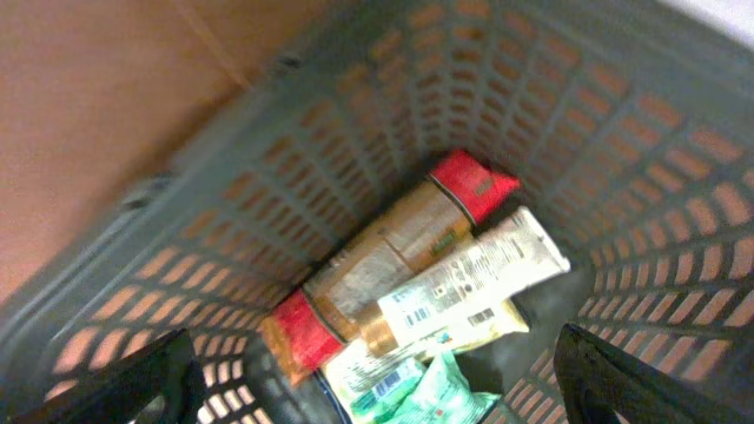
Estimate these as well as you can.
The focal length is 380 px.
> Which side of the image has the grey plastic basket at pixel (590, 93) in it, left or right?
right
> Imagine wiping the image blank with a sideways stroke beginning at the right border. Does the grey plastic basket at pixel (590, 93) vanish ahead of the centre point?
yes
